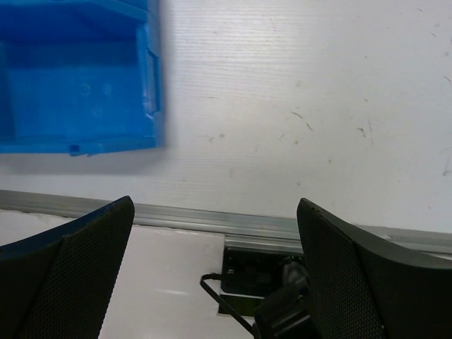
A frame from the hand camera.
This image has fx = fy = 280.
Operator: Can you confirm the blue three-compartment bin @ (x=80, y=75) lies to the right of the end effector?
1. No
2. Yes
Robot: 1
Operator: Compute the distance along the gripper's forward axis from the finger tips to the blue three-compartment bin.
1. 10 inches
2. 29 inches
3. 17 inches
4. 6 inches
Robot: 1
